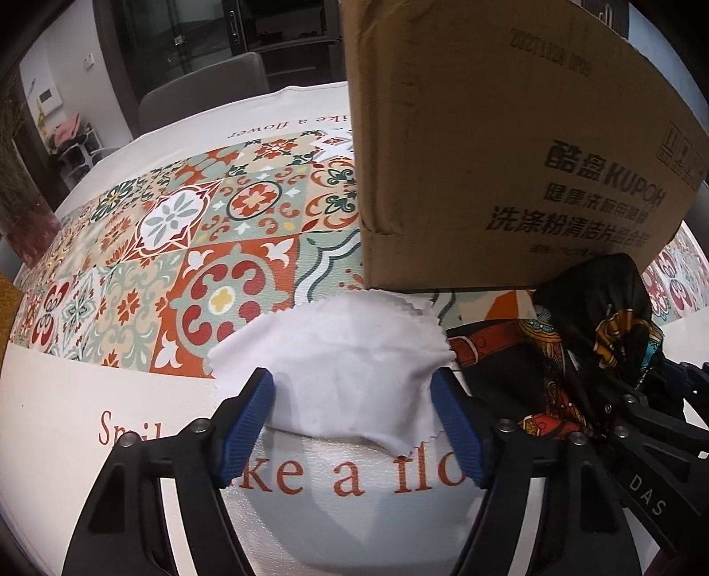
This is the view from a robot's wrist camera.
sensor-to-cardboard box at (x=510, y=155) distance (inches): 2.8
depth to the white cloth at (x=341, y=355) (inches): 5.2
